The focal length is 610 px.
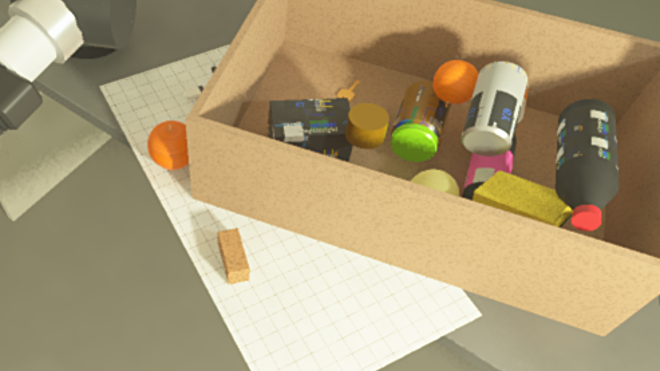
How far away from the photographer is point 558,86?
1.055 m

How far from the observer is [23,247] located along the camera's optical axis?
1633mm

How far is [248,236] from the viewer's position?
86.9 cm

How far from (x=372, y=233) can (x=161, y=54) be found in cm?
52.6

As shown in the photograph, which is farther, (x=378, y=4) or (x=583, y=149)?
(x=378, y=4)

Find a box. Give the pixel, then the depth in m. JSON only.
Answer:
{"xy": [233, 256], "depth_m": 0.807}

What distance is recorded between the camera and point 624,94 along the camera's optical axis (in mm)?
1035

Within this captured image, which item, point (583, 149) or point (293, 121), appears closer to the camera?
point (583, 149)

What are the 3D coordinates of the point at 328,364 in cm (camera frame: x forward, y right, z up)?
(76.9, -0.2, -23.0)

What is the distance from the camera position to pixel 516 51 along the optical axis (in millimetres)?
1027

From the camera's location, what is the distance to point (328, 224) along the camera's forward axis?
2.766 ft

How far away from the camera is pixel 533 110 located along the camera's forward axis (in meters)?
1.099

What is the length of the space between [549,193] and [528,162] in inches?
7.47

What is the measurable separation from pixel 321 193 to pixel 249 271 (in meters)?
0.142

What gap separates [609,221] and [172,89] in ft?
2.342

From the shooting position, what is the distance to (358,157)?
98.4 cm

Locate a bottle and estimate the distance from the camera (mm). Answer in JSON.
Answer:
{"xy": [587, 161], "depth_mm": 784}

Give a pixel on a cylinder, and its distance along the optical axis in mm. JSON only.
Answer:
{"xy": [367, 125], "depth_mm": 878}

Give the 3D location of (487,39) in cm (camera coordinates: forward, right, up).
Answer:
(102.4, 24.4, 22.7)
